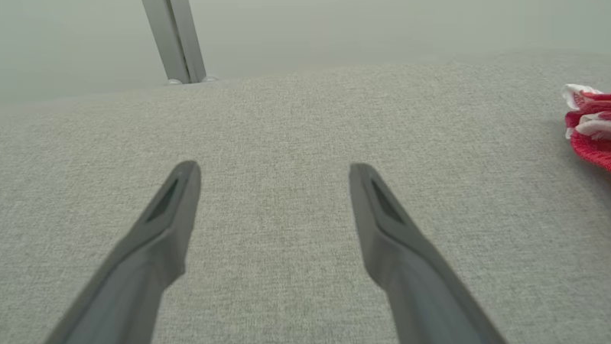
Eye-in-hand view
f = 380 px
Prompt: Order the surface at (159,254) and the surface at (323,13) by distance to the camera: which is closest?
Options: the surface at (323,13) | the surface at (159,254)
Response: the surface at (159,254)

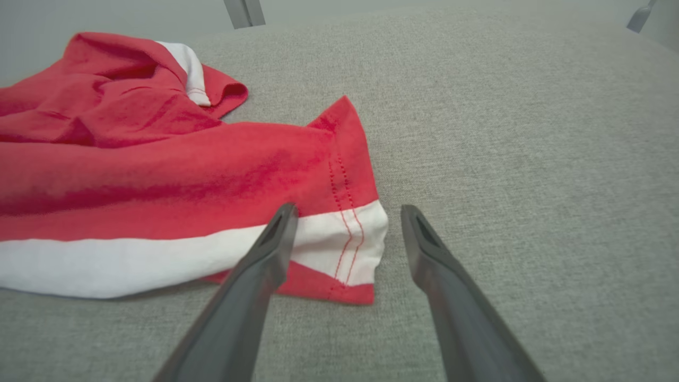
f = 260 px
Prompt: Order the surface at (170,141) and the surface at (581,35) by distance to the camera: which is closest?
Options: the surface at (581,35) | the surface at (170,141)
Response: the surface at (170,141)

